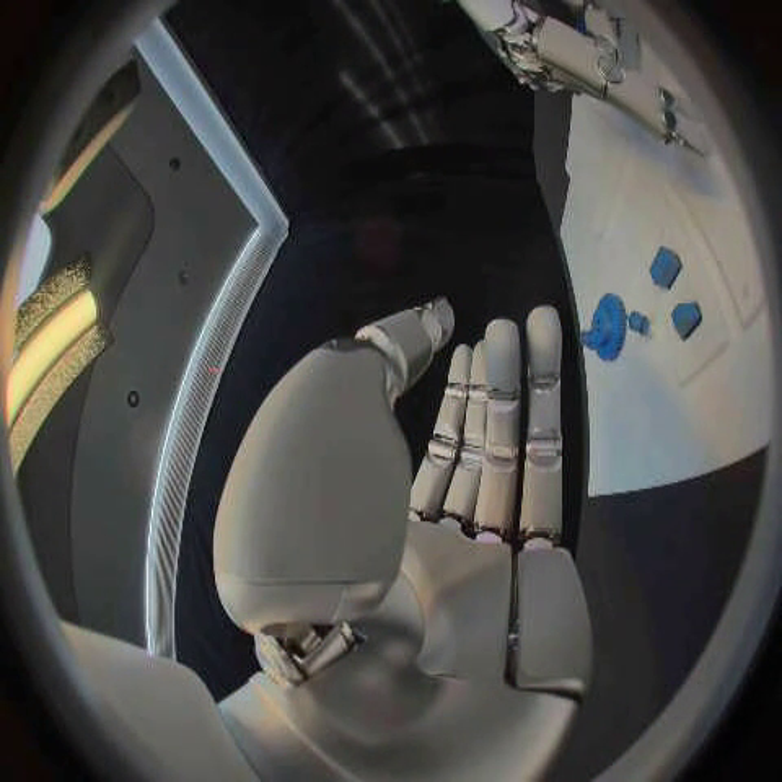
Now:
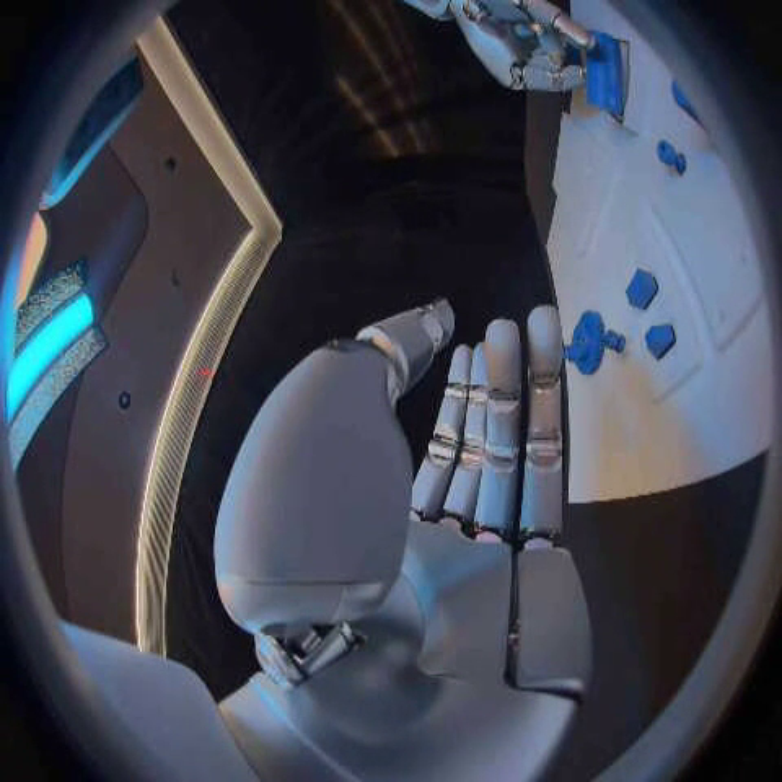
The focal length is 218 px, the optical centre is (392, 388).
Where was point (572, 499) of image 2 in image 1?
[591, 491]
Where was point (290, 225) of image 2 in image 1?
[297, 221]
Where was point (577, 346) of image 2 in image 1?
[597, 330]
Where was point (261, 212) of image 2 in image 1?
[267, 209]
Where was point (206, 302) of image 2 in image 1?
[213, 300]
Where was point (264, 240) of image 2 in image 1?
[271, 236]
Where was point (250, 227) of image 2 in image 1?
[256, 224]
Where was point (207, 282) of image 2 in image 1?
[214, 280]
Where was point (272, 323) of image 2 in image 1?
[280, 319]
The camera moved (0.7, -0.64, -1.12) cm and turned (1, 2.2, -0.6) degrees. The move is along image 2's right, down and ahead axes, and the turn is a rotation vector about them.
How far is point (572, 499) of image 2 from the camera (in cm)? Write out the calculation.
Same point in image 1: (591, 491)
Lens distortion: too large to triangulate
Depth by eye ≈ 19.8 cm
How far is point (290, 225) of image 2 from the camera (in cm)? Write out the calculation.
Same point in image 1: (297, 221)
Lens distortion: too large to triangulate
Depth by eye ≈ 161.3 cm
